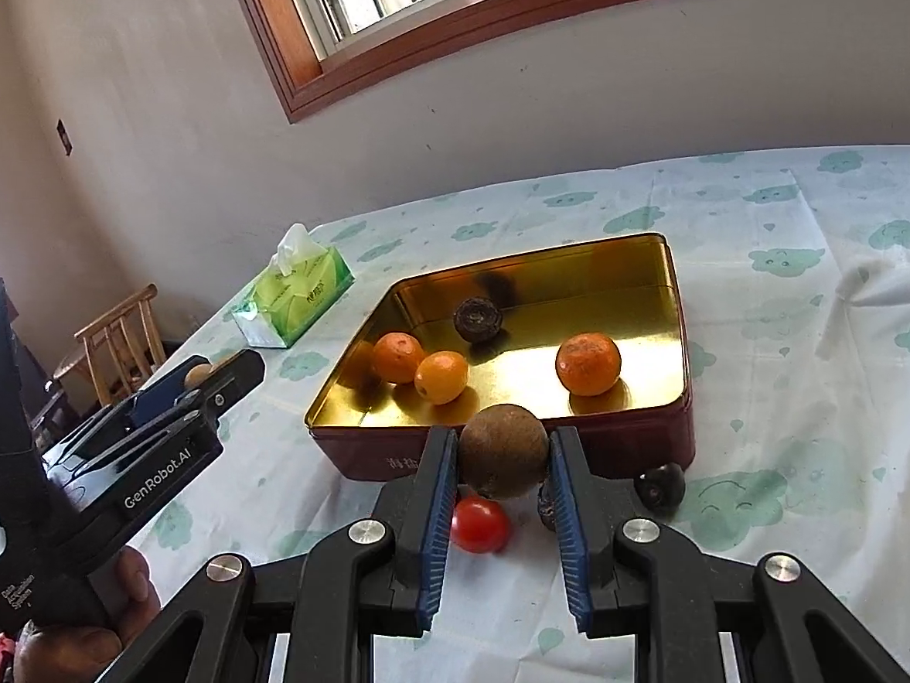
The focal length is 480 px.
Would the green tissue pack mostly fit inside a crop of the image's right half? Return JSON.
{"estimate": "no"}
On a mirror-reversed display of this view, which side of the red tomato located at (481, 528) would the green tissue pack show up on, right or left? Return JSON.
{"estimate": "right"}
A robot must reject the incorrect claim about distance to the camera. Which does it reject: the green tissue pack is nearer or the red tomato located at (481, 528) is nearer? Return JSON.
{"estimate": "the green tissue pack is nearer"}
